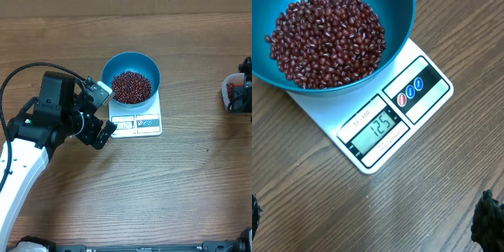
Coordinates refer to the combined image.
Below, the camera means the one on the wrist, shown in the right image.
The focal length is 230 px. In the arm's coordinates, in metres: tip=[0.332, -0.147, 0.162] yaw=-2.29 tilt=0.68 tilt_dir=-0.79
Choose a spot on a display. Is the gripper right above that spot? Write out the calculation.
Display: at (376, 129)
Where the gripper would land: (360, 188)
Error right in the picture ≈ 0.016 m
Error up in the picture ≈ 0.066 m
Picture right, in the arm's axes = (cos(yaw), sin(yaw)) = (cos(-2.29), sin(-2.29)) = (-0.659, -0.752)
Picture up, in the arm's axes = (-sin(yaw), cos(yaw)) = (0.752, -0.659)
Move = error right × picture right + error up × picture up = 0.016 × (-0.659, -0.752) + 0.066 × (0.752, -0.659) = (0.039, -0.056) m
Goal = tip + move = (0.332, -0.147) + (0.039, -0.056) = (0.371, -0.203) m
Distance to move = √(0.039² + (-0.056)²) = 0.068 m
Lined up (within 0.02 m)? 0.068 ≥ 0.02, so no
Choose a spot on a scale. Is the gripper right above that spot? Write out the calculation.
Scale: at (425, 92)
Where the gripper would land: (360, 188)
Error right in the picture ≈ 0.075 m
Error up in the picture ≈ 0.113 m
Picture right, in the arm's axes = (cos(yaw), sin(yaw)) = (cos(-2.29), sin(-2.29)) = (-0.659, -0.752)
Picture up, in the arm's axes = (-sin(yaw), cos(yaw)) = (0.752, -0.659)
Move = error right × picture right + error up × picture up = 0.075 × (-0.659, -0.752) + 0.113 × (0.752, -0.659) = (0.036, -0.131) m
Goal = tip + move = (0.332, -0.147) + (0.036, -0.131) = (0.368, -0.278) m
Distance to move = √(0.036² + (-0.131)²) = 0.136 m
Lined up (within 0.02 m)? 0.136 ≥ 0.02, so no
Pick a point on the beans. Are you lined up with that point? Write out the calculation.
Beans: at (328, 38)
Where the gripper would land: (360, 188)
Error right in the picture ≈ -0.037 m
Error up in the picture ≈ 0.153 m
Picture right, in the arm's axes = (cos(yaw), sin(yaw)) = (cos(-2.29), sin(-2.29)) = (-0.659, -0.752)
Picture up, in the arm's axes = (-sin(yaw), cos(yaw)) = (0.752, -0.659)
Move = error right × picture right + error up × picture up = -0.037 × (-0.659, -0.752) + 0.153 × (0.752, -0.659) = (0.139, -0.073) m
Goal = tip + move = (0.332, -0.147) + (0.139, -0.073) = (0.471, -0.220) m
Distance to move = √(0.139² + (-0.073)²) = 0.157 m
Lined up (within 0.02 m)? 0.157 ≥ 0.02, so no
